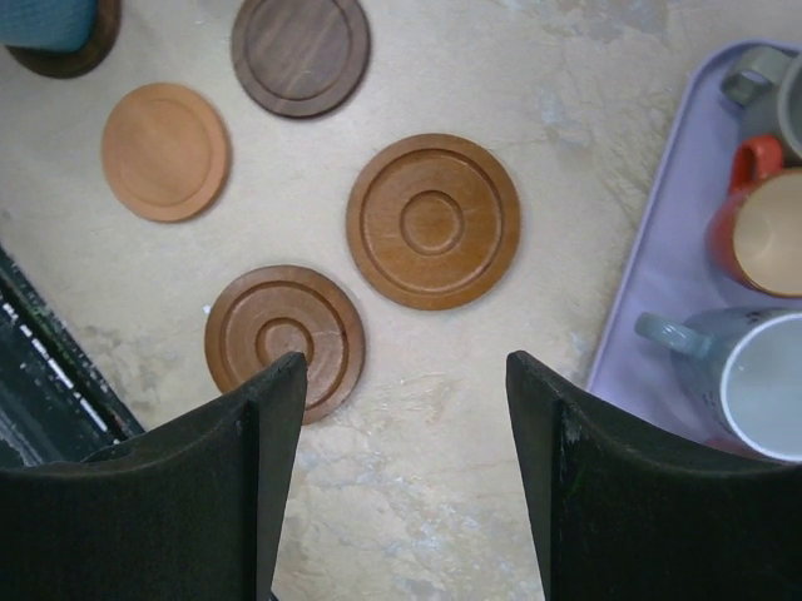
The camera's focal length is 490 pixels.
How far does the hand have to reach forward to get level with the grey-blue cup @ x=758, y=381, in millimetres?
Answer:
Approx. 63 mm.
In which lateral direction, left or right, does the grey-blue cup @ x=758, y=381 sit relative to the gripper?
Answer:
Right.
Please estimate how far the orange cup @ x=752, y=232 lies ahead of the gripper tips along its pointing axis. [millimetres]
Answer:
About 111 mm, forward only.
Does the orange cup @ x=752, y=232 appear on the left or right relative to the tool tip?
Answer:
My answer: right.
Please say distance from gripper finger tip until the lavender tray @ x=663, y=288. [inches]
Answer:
approx 8.8 in
